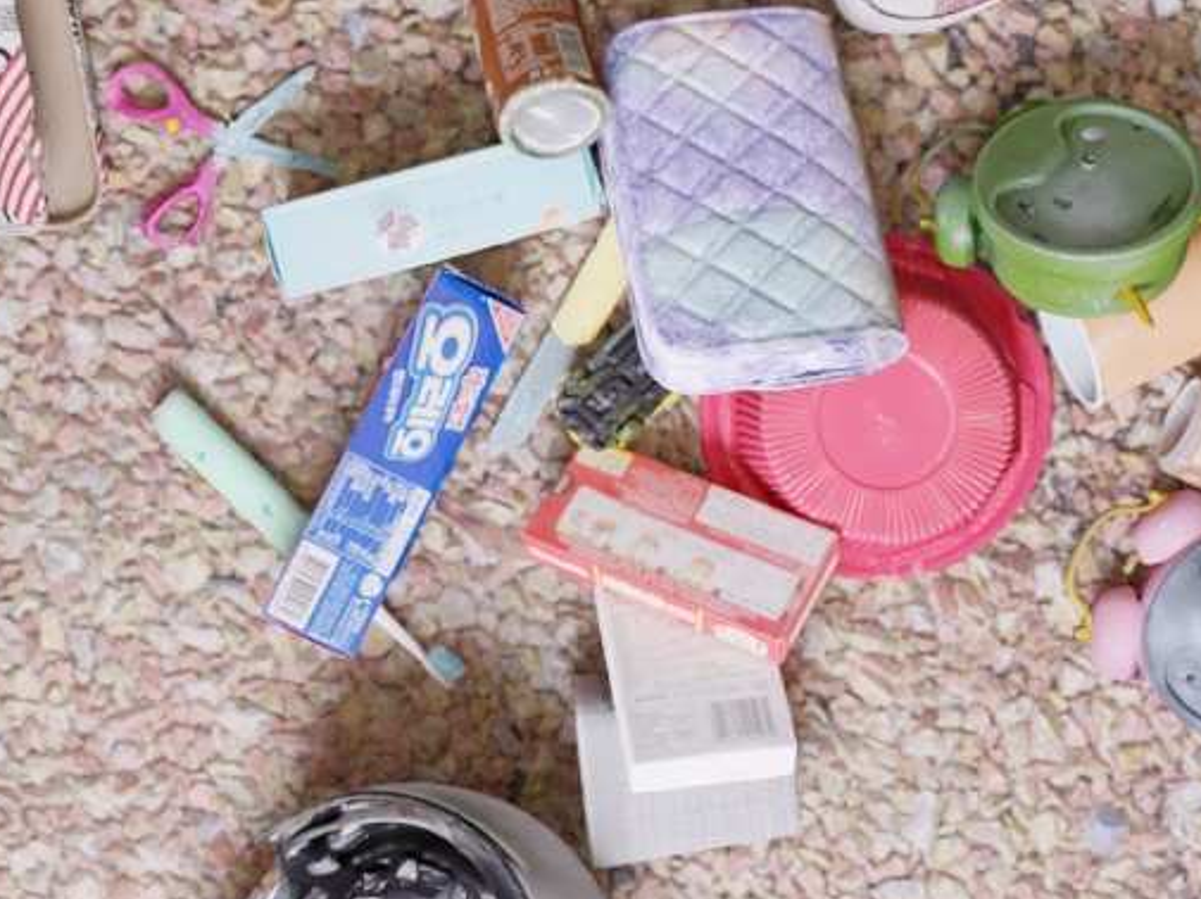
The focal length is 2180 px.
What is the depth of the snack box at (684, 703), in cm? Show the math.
Edge pixels: (637, 601), (637, 792)
Actual size ≈ 10.0 cm
Size in pixels = 792 - 601 = 191 px
Distance from the camera = focal length · actual size / size in pixels = 2180 · 10.0 / 191 = 114.1 cm
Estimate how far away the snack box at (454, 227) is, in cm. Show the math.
Edge pixels: (269, 255), (597, 168)
Actual size ≈ 17.9 cm
Size in pixels = √((597 - 269)² + (255 - 168)²) = 339 px
Distance from the camera = focal length · actual size / size in pixels = 2180 · 17.9 / 339 = 115.1 cm
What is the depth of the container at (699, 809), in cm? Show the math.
Edge pixels: (581, 777), (795, 778)
Actual size ≈ 11.5 cm
Size in pixels = √((795 - 581)² + (778 - 777)²) = 214 px
Distance from the camera = focal length · actual size / size in pixels = 2180 · 11.5 / 214 = 117.1 cm
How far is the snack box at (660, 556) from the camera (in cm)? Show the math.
Edge pixels: (550, 492), (815, 600)
Actual size ≈ 15.0 cm
Size in pixels = √((815 - 550)² + (600 - 492)²) = 286 px
Distance from the camera = focal length · actual size / size in pixels = 2180 · 15.0 / 286 = 114.3 cm
